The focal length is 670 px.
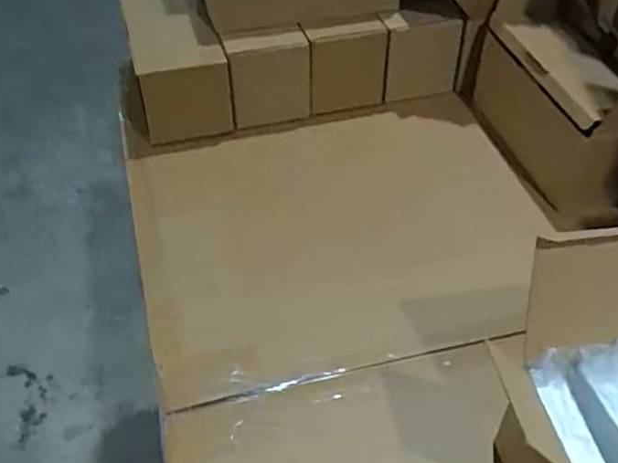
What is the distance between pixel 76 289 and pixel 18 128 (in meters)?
0.582

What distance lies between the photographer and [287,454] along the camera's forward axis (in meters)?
0.490

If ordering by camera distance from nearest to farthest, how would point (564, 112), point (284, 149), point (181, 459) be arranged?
point (181, 459) → point (564, 112) → point (284, 149)

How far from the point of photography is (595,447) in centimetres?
39.0

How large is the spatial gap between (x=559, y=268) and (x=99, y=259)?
1.412 meters

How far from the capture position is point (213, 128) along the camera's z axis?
0.760m

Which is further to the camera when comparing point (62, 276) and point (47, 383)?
point (62, 276)

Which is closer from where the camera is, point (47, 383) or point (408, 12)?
point (408, 12)

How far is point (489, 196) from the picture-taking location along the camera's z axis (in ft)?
2.262

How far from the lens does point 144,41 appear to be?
73.0 centimetres

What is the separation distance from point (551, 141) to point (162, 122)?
1.359ft

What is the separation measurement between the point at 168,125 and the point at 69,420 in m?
0.794

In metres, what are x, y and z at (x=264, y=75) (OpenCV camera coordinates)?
(-0.047, -0.167, 0.724)

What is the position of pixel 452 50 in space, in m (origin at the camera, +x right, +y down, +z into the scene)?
(0.169, -0.212, 0.798)

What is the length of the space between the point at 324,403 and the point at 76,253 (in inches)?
53.78

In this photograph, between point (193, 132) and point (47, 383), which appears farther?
point (47, 383)

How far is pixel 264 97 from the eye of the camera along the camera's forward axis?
0.742 meters

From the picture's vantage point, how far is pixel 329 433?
499mm

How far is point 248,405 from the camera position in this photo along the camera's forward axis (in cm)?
51.5

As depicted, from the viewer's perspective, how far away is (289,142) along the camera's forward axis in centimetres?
74.3

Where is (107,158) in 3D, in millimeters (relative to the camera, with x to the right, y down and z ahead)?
(-573, -207, 1912)

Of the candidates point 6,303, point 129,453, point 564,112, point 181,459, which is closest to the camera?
point 181,459

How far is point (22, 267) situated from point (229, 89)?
1144 millimetres
